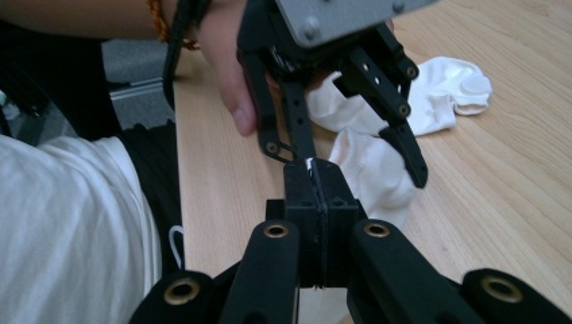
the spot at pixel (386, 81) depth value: 16.5 centimeters
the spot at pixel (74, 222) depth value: 19.6 centimeters
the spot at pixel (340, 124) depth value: 24.5 centimeters
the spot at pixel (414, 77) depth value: 17.0 centimeters
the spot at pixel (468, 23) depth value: 32.8 centimeters
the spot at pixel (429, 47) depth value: 30.6 centimeters
